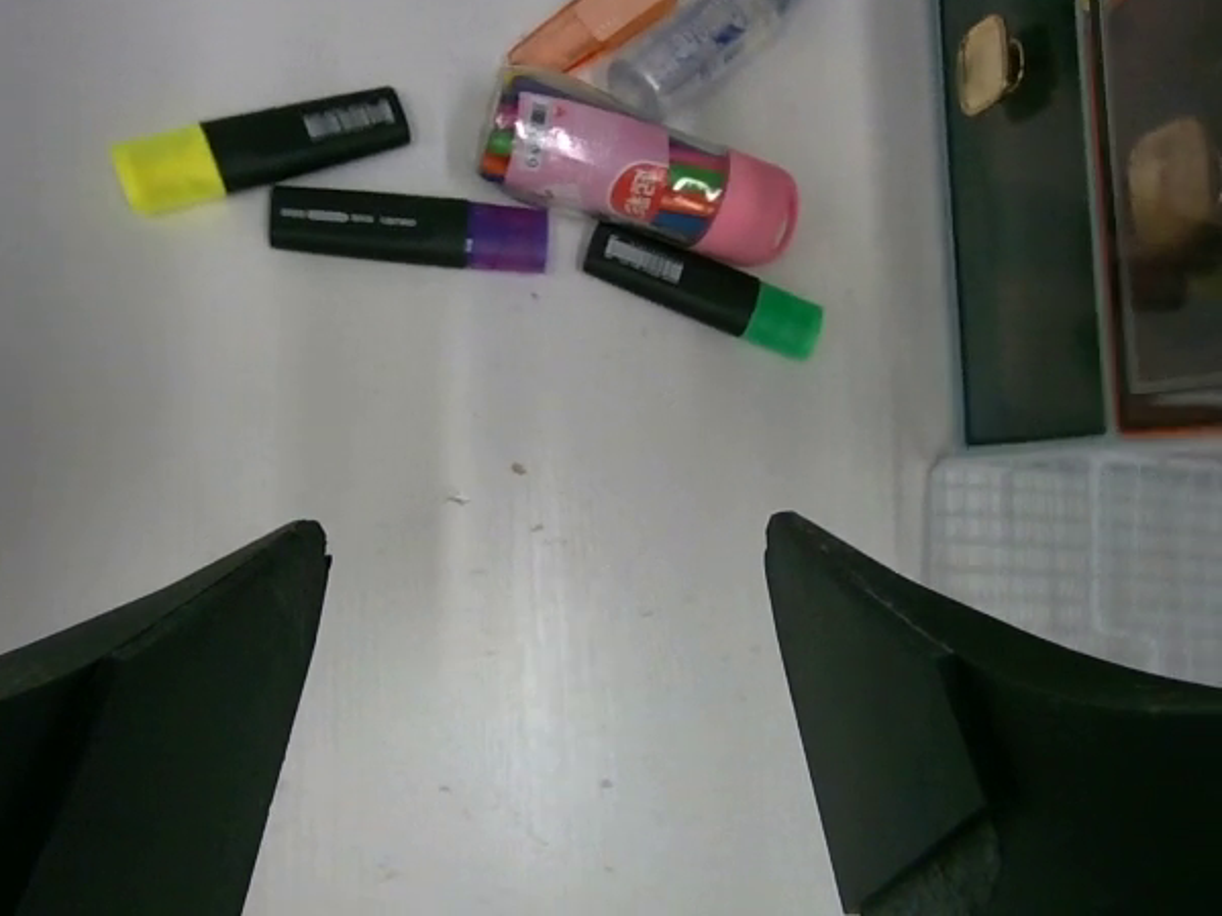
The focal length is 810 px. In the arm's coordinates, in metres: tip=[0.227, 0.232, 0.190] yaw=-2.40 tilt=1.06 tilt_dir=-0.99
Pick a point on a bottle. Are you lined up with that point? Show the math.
Bottle: pixel (688, 58)
Spot straight below the gripper: (439, 552)
Error right in the picture: about 0.091 m
Error up in the picture: about 0.196 m
Picture right, in the arm's axes = (cos(yaw), sin(yaw)) = (cos(-2.40), sin(-2.40)) = (-0.737, -0.675)
Picture up, in the arm's axes = (-sin(yaw), cos(yaw)) = (0.675, -0.737)
Move = error right * picture right + error up * picture up = 0.091 * (-0.737, -0.675) + 0.196 * (0.675, -0.737) = (0.065, -0.206) m
Target = tip + move = (0.227, 0.232) + (0.065, -0.206) = (0.292, 0.026) m
Length of the move = sqrt(0.065^2 + (-0.206)^2) = 0.216 m
Lined up (within 0.02 m)? 0.216 >= 0.02, so no
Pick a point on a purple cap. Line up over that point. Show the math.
Purple cap: pixel (508, 233)
Spot straight below the gripper: (439, 552)
Error right in the picture: about 0.022 m
Error up in the picture: about 0.121 m
Picture right, in the arm's axes = (cos(yaw), sin(yaw)) = (cos(-2.40), sin(-2.40)) = (-0.737, -0.675)
Picture up, in the arm's axes = (-sin(yaw), cos(yaw)) = (0.675, -0.737)
Move = error right * picture right + error up * picture up = 0.022 * (-0.737, -0.675) + 0.121 * (0.675, -0.737) = (0.065, -0.104) m
Target = tip + move = (0.227, 0.232) + (0.065, -0.104) = (0.292, 0.128) m
Length of the move = sqrt(0.065^2 + (-0.104)^2) = 0.123 m
Lined up before moving (within 0.02 m)? 0.123 >= 0.02, so no
